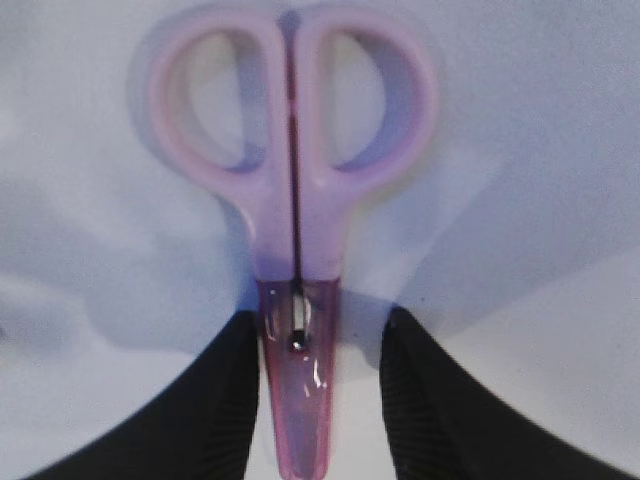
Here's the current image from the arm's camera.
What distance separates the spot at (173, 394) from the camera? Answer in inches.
3.2 inches

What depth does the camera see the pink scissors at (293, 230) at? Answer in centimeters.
10.2 centimeters

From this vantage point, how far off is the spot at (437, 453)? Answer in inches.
2.9 inches

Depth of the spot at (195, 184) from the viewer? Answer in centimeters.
10.1 centimeters

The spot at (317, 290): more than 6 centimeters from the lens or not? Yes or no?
Yes

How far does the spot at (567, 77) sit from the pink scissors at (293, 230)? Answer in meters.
0.060 meters

